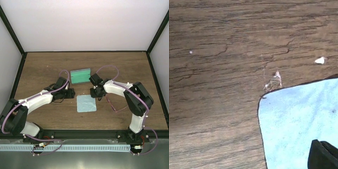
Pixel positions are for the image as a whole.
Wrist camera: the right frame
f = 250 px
What distance separates the cloth @ (336, 134) from the camera? -> ~7.5 in
What's the range from the camera to the point at (272, 98)? -> ~6.5 in
How far apart are the point at (311, 152) and the cloth @ (336, 134) in real space, point to point? -> ~3.9 in
Let me know the depth of the point at (191, 69). -> ~5.6 in
distance the point at (319, 146) and the point at (331, 35) -> ~4.6 in
